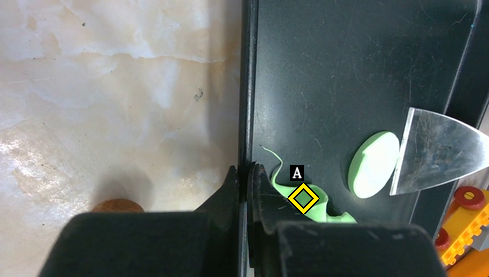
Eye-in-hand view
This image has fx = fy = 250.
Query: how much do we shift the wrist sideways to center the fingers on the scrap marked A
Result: Right by 0.04 metres.
